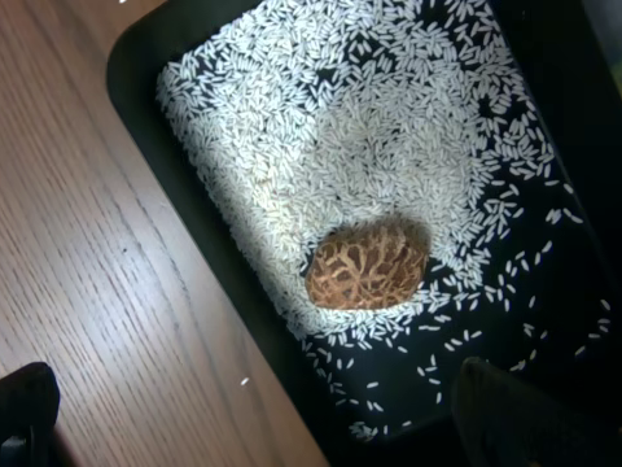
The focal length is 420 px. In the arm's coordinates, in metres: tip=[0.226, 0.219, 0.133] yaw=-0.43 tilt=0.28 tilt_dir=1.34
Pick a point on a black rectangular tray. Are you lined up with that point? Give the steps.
Black rectangular tray: at (610, 388)
Where the gripper would land: (268, 250)
Error right in the picture ≈ 0.185 m
Error up in the picture ≈ -0.067 m
Picture right, in the arm's axes = (cos(yaw), sin(yaw)) = (cos(-0.43), sin(-0.43)) = (0.909, -0.417)
Picture up, in the arm's axes = (-sin(yaw), cos(yaw)) = (0.417, 0.909)
Move = error right × picture right + error up × picture up = 0.185 × (0.909, -0.417) + (-0.067) × (0.417, 0.909) = (0.140, -0.138) m
Goal = tip + move = (0.226, 0.219) + (0.140, -0.138) = (0.366, 0.081) m
Distance to move = √(0.140² + (-0.138)²) = 0.197 m
Lined up (within 0.02 m)? 0.197 ≥ 0.02, so no
